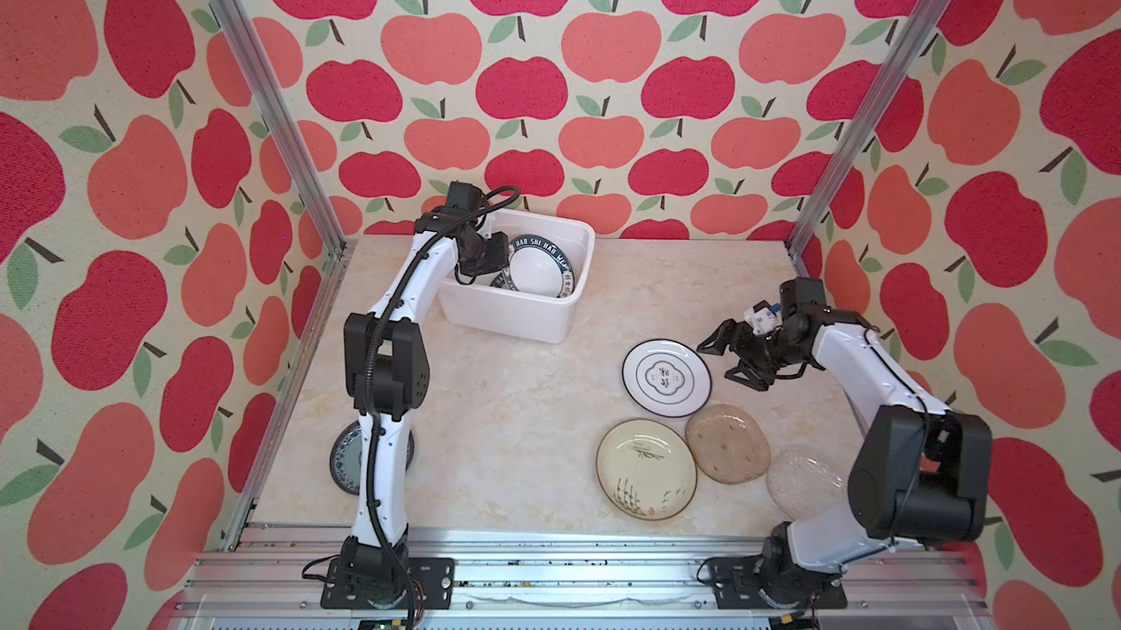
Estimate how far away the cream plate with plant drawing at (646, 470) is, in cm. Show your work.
True size ≈ 17.6 cm
Edge pixels: (596, 470), (697, 470)
Size in pixels = 697 - 596 = 101 px
Focal length ≈ 480 px
Depth = focal length * true size / size in pixels = 480 * 17.6 / 101 = 83.6 cm
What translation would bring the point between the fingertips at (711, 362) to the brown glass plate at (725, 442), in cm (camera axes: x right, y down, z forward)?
3.2, 15.4, 1.8
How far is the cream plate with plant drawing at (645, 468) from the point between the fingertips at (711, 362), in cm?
22.8
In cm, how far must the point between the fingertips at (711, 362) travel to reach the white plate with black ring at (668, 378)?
11.9
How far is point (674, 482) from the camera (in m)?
0.850
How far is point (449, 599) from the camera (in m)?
0.741
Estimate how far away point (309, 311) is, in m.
1.160
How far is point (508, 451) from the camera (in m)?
0.902
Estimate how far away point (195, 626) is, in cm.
72.3
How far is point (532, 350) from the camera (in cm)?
103.3
